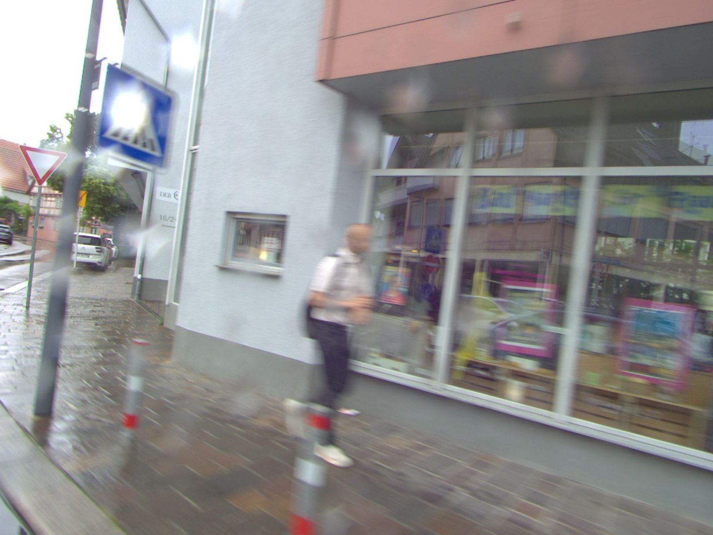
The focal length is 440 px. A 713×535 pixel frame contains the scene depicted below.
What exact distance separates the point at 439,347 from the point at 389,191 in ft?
6.33

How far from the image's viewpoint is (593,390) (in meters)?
4.07

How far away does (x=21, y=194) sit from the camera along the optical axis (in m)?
60.9

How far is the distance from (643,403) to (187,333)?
16.9 ft

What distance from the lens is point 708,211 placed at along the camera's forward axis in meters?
3.52

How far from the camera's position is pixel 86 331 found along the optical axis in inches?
289

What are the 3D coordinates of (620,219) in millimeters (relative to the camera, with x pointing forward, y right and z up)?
(3828, 2266, 392)

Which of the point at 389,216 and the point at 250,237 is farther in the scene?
the point at 250,237

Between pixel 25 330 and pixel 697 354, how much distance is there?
875cm

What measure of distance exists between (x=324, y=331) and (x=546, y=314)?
7.62 ft

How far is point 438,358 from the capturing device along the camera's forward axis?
441cm

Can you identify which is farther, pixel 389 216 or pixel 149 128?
pixel 389 216

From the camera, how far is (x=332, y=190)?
4.82 meters

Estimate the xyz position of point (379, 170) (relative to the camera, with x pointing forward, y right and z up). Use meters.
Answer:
(5.07, 0.26, 1.06)

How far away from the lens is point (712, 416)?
364 cm

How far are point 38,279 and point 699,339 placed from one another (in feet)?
55.9

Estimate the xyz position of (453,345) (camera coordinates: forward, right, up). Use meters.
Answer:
(4.77, 1.05, -0.81)

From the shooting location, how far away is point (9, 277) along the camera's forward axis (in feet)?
46.3

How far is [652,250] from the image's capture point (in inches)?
146

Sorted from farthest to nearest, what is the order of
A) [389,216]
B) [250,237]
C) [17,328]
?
[17,328] > [250,237] > [389,216]

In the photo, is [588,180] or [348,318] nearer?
[348,318]

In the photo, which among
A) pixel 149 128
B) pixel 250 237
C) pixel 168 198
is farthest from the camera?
pixel 168 198

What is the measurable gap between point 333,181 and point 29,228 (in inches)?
2582
